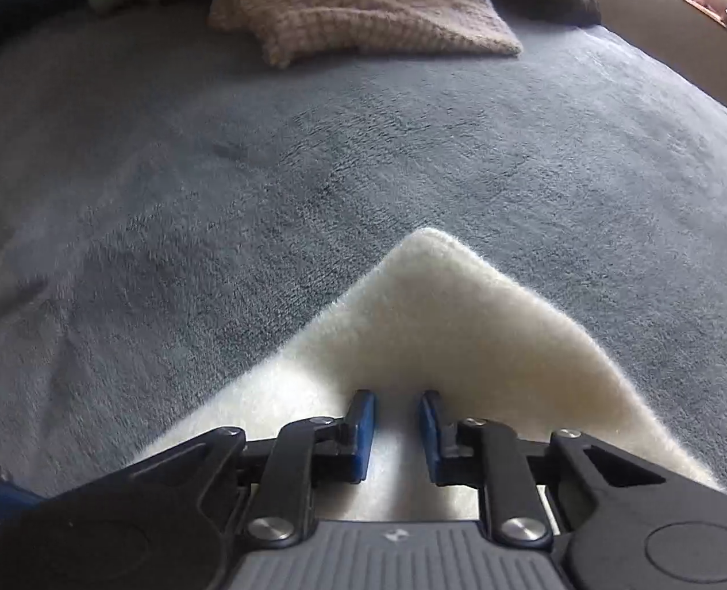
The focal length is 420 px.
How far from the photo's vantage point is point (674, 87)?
511 mm

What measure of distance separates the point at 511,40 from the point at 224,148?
0.36 meters

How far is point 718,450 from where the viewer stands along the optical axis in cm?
17.2

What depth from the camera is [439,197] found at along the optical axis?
0.853 feet

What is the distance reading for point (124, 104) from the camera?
0.959 feet

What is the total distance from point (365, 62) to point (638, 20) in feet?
4.46

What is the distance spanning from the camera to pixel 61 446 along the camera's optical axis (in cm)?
15.5

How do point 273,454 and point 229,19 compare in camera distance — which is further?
point 229,19

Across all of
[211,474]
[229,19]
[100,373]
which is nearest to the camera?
[211,474]

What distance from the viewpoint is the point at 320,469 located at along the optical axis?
0.297ft

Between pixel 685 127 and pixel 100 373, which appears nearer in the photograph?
pixel 100 373

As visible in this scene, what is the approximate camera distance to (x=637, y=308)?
8.82 inches

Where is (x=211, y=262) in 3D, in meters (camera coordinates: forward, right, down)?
(0.215, -0.080, -0.017)

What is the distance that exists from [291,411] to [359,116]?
234 millimetres

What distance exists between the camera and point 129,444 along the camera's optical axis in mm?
161

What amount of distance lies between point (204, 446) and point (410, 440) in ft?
0.24

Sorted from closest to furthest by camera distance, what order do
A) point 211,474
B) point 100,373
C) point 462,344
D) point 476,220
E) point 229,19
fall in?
point 211,474 < point 462,344 < point 100,373 < point 476,220 < point 229,19

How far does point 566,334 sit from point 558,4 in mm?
696

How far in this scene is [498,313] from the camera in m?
0.14

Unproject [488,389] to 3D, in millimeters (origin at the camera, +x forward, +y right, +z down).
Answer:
(134, 41, 31)

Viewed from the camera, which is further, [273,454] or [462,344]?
[462,344]

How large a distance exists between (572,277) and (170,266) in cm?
22.6

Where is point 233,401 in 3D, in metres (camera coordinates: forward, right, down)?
(0.139, -0.045, 0.036)
